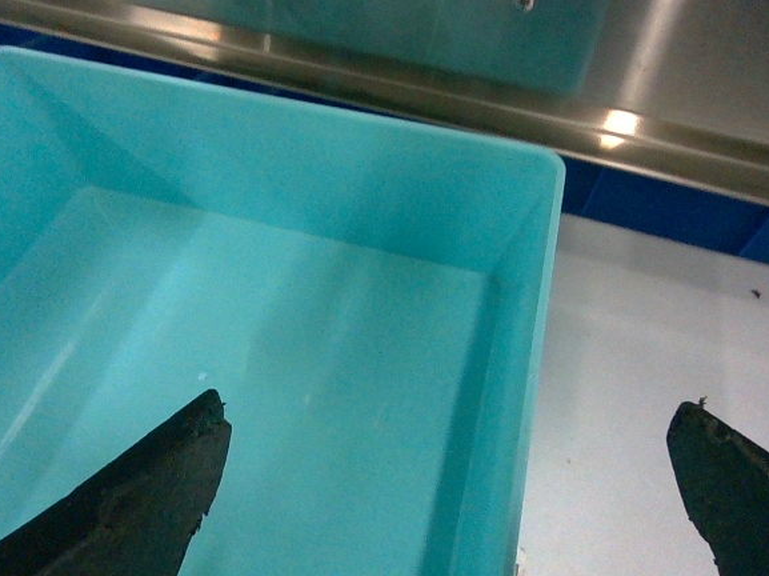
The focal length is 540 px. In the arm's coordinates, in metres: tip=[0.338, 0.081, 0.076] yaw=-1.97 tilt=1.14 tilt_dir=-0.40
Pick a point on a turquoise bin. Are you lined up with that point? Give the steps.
Turquoise bin: at (177, 238)
Spot straight below the gripper: (416, 559)
Error right in the image ≈ -0.153 m
Error up in the image ≈ 0.183 m
Image right, in the arm's axes = (cos(yaw), sin(yaw)) = (cos(-1.97), sin(-1.97)) = (-0.389, -0.921)
Image up, in the arm's axes = (-sin(yaw), cos(yaw)) = (0.921, -0.389)
Move = error right × image right + error up × image up = -0.153 × (-0.389, -0.921) + 0.183 × (0.921, -0.389) = (0.228, 0.070) m
New position = tip + move = (0.338, 0.081) + (0.228, 0.070) = (0.566, 0.151) m
Distance to move = √(0.228² + 0.070²) = 0.239 m
Lined up (within 0.02 m)? 0.239 ≥ 0.02, so no
